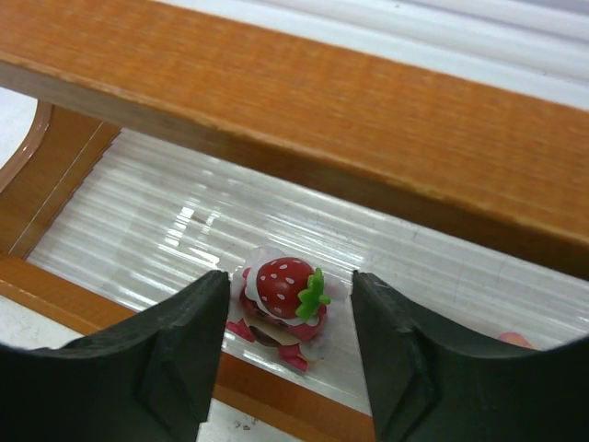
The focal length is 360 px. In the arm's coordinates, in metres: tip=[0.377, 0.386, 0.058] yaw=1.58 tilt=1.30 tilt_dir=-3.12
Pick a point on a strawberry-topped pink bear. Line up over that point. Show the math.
Strawberry-topped pink bear: pixel (285, 306)
Spot straight below the gripper: (285, 265)
Error right in the image ≈ 0.001 m
Error up in the image ≈ -0.021 m
Image right, in the arm's axes = (cos(yaw), sin(yaw)) = (cos(1.58), sin(1.58)) = (-0.009, 1.000)
Image up, in the arm's axes = (-sin(yaw), cos(yaw)) = (-1.000, -0.009)
Move = error right * image right + error up * image up = 0.001 * (-0.009, 1.000) + (-0.021) * (-1.000, -0.009) = (0.021, 0.001) m
Target = tip + move = (0.377, 0.386) + (0.021, 0.001) = (0.398, 0.387) m
Length of the move = sqrt(0.021^2 + 0.001^2) = 0.021 m
Lined up already (within 0.02 m)? 0.021 >= 0.02, so no
